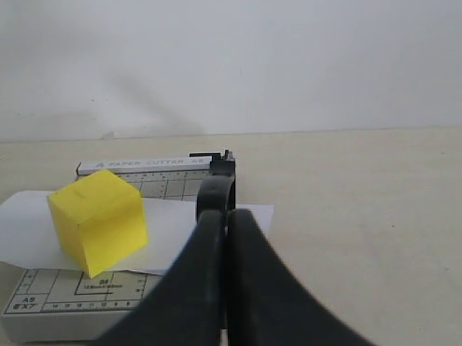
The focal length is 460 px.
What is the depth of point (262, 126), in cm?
71.0
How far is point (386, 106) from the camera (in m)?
0.685
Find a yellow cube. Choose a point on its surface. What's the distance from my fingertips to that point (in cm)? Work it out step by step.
Where the fingertips would meet: at (226, 244), depth ≈ 12.1 cm
Yellow cube: at (96, 213), depth ≈ 40.0 cm
Ahead = object depth − fingertip depth = 40.0 − 12.1 = 27.9 cm
Right of the fingertips ≈ -11.2 cm
Down from the fingertips ≈ 5.2 cm
Straight-line distance = √(ahead² + right² + down²) = √(27.9² + (-11.2)² + 5.2²) = 30.5 cm
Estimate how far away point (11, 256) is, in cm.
44.5
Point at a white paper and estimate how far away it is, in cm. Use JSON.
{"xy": [18, 236], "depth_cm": 47.1}
